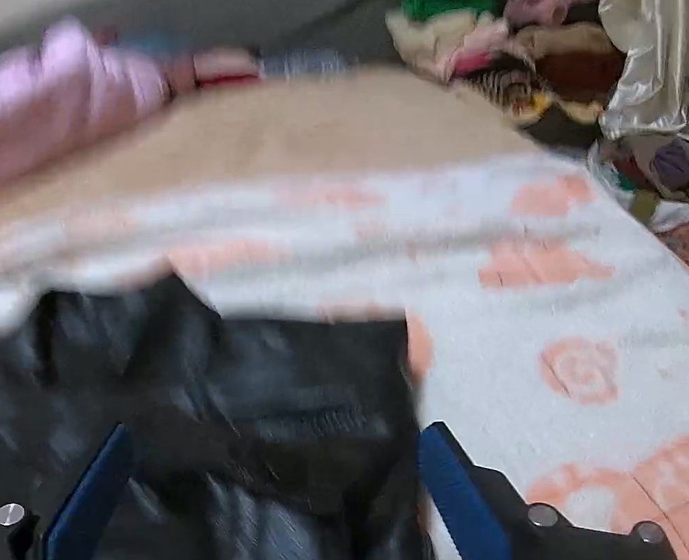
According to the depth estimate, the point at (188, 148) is 765 millimeters from the camera.
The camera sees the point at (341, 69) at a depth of 1584 millimeters.
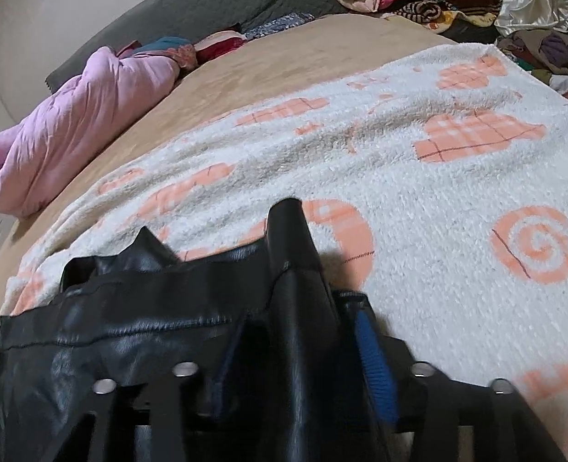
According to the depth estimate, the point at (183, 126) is 510 millimeters from the camera.
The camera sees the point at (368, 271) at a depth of 163 millimeters.
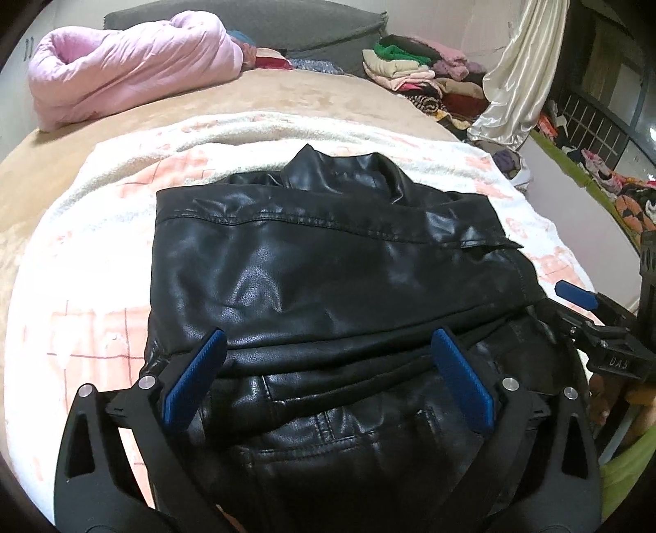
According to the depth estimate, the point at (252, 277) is 154 millimeters from the camera.
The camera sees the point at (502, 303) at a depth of 203 millimeters.
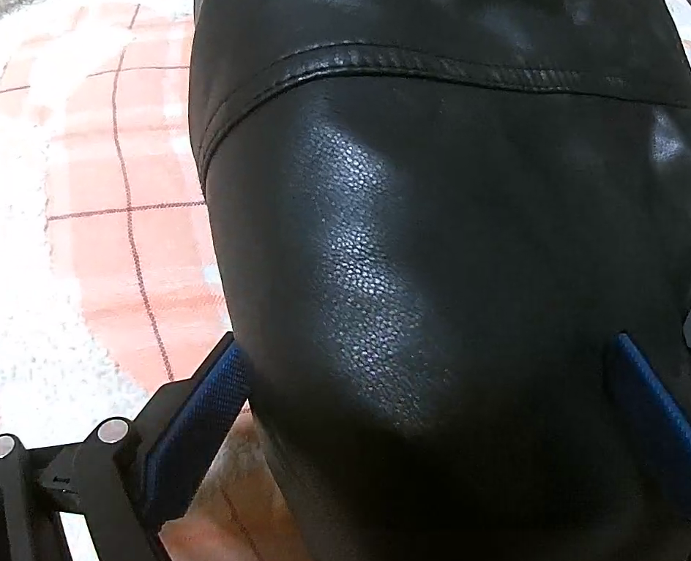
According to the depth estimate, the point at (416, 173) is 91 millimeters from the camera.
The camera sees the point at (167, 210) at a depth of 161 millimeters.
